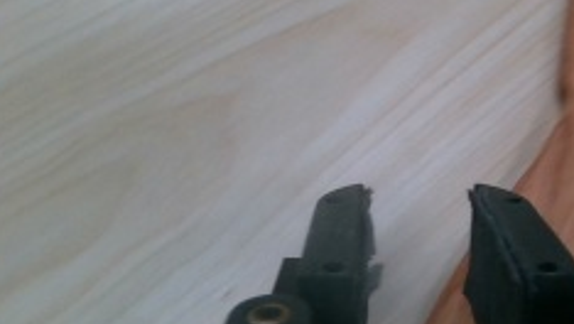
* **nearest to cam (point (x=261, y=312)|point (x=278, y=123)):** point (x=261, y=312)
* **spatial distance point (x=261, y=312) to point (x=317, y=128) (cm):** 7.9
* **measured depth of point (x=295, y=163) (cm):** 14.1
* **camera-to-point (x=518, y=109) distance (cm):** 14.2
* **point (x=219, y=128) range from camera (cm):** 14.6
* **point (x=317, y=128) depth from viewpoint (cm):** 14.4
